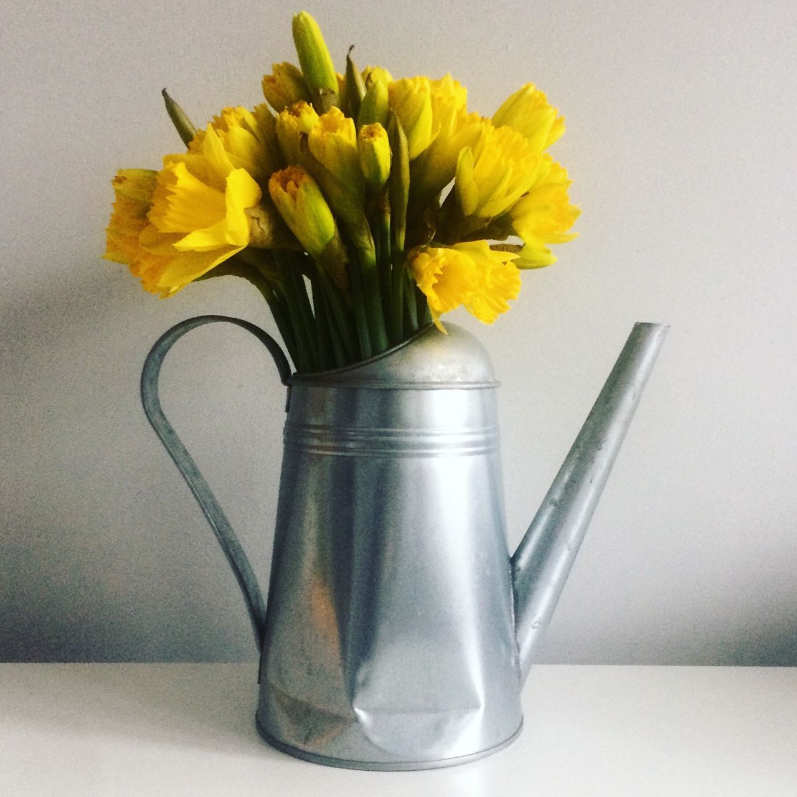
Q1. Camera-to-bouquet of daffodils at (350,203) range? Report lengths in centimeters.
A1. 61.7

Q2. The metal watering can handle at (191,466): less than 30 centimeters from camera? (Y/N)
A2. N

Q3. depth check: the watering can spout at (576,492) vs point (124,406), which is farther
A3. point (124,406)

